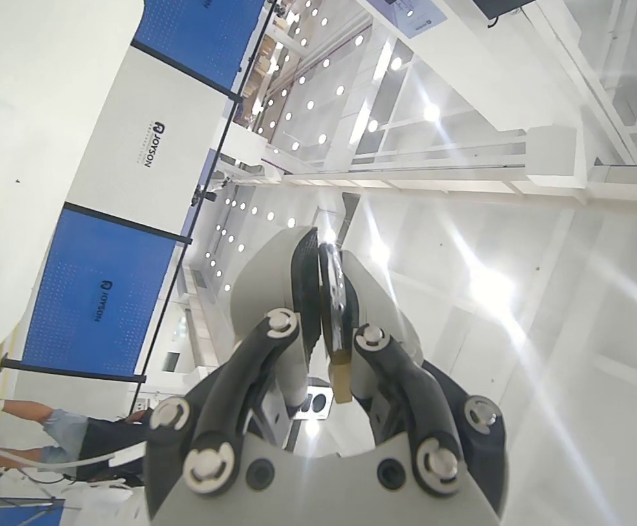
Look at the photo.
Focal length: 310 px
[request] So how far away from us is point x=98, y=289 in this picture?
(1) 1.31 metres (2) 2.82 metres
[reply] 2
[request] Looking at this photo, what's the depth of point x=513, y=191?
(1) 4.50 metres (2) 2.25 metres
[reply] 1
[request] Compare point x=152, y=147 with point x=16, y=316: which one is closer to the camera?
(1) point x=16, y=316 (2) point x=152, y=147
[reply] 1
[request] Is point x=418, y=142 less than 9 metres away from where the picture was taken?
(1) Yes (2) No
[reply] 1
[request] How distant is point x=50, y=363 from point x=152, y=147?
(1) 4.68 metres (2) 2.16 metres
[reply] 2
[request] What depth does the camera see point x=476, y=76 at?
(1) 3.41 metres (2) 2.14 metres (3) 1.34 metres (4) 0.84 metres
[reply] 1
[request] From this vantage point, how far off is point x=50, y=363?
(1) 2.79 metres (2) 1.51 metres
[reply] 1
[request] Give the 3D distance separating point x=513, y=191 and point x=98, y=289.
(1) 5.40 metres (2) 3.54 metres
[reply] 1
